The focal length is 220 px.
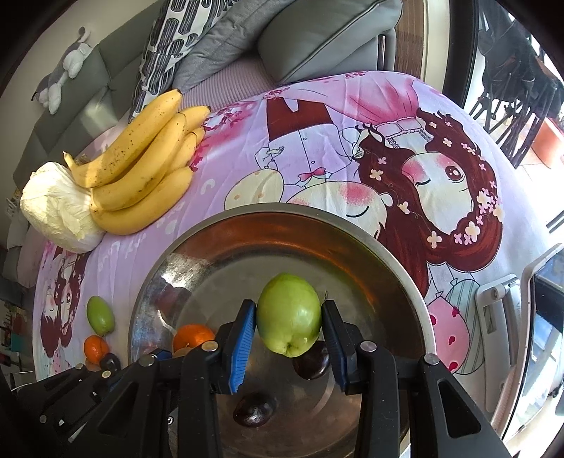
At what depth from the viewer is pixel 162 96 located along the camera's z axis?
0.17 m

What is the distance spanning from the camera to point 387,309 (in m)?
0.12

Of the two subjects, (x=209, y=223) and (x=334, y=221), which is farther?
(x=209, y=223)

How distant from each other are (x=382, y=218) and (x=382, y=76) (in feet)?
0.95

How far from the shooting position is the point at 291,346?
10.3 centimetres

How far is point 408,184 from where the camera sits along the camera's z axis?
0.532ft

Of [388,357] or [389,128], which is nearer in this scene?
[388,357]

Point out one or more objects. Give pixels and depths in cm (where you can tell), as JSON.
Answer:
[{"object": "green fruit", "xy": [288, 313], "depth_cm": 10.2}, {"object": "stand", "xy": [498, 334]}]

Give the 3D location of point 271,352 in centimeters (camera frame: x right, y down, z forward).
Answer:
(-1.1, 7.6, 14.6)

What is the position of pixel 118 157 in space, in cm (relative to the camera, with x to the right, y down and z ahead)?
(-19.0, -10.3, 17.4)

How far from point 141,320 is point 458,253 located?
0.27 meters

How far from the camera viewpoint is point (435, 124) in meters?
0.18

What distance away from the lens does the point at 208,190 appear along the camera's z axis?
0.22 m

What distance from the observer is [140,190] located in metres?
0.20

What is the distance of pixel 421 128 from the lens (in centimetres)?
18.3

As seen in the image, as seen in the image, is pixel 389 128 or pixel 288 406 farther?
pixel 389 128

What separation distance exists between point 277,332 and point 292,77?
38.3cm

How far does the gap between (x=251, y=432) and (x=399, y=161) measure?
0.882ft
